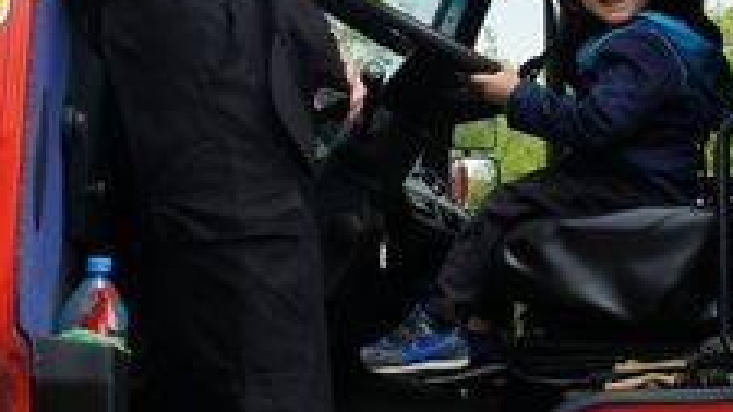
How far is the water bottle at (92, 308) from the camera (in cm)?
193.3
